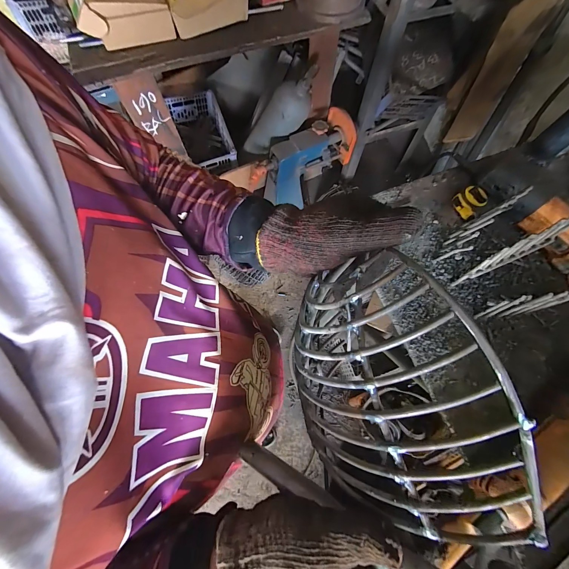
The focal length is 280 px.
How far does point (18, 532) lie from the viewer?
0.105 meters

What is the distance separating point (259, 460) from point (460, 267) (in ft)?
1.381

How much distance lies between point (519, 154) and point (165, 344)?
0.713 m

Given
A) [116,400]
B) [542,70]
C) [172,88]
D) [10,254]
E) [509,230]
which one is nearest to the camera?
[10,254]

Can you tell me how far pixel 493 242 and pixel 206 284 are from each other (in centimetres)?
49.2

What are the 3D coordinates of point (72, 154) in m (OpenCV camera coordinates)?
(-0.128, -0.078, 0.170)

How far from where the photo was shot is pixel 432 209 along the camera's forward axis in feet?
1.659

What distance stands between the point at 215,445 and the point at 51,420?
0.562ft

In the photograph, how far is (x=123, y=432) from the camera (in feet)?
0.622

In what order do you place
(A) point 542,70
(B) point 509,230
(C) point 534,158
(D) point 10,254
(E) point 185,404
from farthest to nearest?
(A) point 542,70, (C) point 534,158, (B) point 509,230, (E) point 185,404, (D) point 10,254

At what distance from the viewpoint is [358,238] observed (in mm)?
213

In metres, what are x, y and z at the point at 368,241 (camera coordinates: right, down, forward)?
(0.063, -0.032, 0.210)

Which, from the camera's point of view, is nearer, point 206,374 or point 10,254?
point 10,254

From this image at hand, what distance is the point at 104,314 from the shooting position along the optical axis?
0.174m

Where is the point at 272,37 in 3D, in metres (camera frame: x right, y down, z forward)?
(-0.036, -0.739, 0.847)

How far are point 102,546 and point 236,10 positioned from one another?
115.8 cm

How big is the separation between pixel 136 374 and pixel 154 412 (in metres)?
0.036

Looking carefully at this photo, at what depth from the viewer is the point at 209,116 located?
4.850ft

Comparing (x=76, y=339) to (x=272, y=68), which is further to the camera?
(x=272, y=68)

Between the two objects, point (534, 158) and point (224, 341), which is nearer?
point (224, 341)

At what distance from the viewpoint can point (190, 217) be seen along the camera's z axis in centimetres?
29.6

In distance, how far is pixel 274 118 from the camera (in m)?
1.123

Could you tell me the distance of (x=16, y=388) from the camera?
4.76 inches
